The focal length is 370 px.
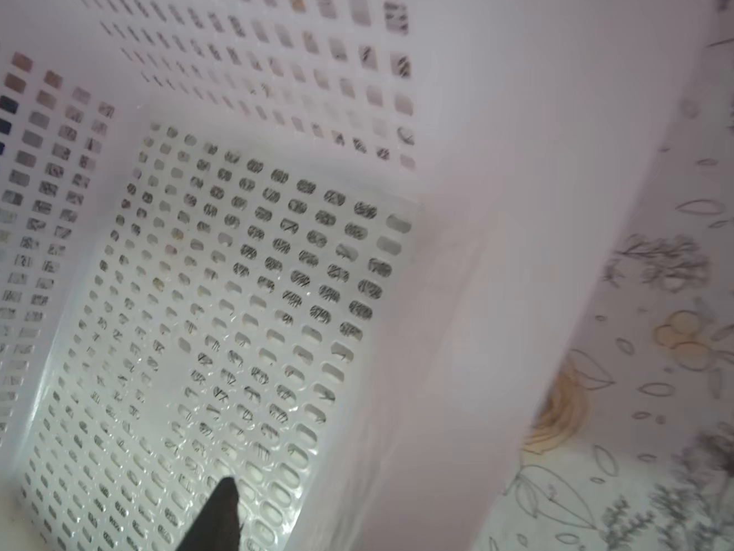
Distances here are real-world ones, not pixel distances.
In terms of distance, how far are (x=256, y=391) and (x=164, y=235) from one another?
10.0 centimetres

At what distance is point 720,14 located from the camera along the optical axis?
151 millimetres

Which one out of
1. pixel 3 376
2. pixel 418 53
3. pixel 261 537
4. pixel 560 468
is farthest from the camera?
pixel 3 376

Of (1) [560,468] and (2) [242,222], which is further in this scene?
(2) [242,222]

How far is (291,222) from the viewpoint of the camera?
0.180m

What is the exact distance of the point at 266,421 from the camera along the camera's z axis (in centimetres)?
17.4

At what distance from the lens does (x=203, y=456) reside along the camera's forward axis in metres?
0.180

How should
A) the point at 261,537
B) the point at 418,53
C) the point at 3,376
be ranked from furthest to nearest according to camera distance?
the point at 3,376, the point at 261,537, the point at 418,53

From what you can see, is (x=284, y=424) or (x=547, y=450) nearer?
(x=547, y=450)

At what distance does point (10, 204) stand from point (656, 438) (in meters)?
0.304

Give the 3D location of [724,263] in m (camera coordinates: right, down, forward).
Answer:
(0.112, -0.003, 0.142)

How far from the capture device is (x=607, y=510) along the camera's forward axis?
141 mm

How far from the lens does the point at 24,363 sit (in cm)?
20.6

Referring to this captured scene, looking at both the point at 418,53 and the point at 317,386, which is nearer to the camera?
the point at 418,53

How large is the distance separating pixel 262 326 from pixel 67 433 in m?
0.156

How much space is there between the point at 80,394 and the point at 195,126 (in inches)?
6.64

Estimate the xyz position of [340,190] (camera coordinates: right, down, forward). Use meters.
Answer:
(-0.014, -0.037, 0.176)

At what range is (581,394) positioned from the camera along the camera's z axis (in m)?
0.146

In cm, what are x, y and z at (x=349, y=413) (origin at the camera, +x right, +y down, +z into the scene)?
(-0.9, 5.7, 16.4)

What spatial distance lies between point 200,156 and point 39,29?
9.2 cm

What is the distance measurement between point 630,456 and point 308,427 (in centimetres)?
11.8

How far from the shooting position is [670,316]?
0.470 feet

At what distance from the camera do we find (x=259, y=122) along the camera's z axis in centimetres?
18.1
